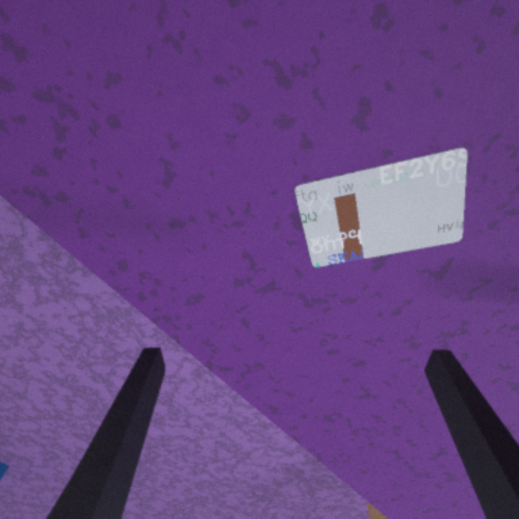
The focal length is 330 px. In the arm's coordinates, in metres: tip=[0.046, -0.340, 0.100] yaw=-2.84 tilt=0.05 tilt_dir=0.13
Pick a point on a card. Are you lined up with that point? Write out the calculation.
Card: pixel (384, 208)
Spot straight below the gripper: (295, 244)
Error right in the picture ~ 0.048 m
Error up in the picture ~ 0.026 m
Picture right, in the arm's axes = (cos(yaw), sin(yaw)) = (cos(-2.84), sin(-2.84)) = (-0.955, -0.297)
Picture up, in the arm's axes = (-sin(yaw), cos(yaw)) = (0.297, -0.955)
Move = error right * picture right + error up * picture up = 0.048 * (-0.955, -0.297) + 0.026 * (0.297, -0.955) = (-0.038, -0.039) m
Target = tip + move = (0.046, -0.340) + (-0.038, -0.039) = (0.008, -0.379) m
Distance to move = sqrt((-0.038)**2 + (-0.039)**2) = 0.054 m
Lined up (within 0.02 m)? 0.054 >= 0.02, so no
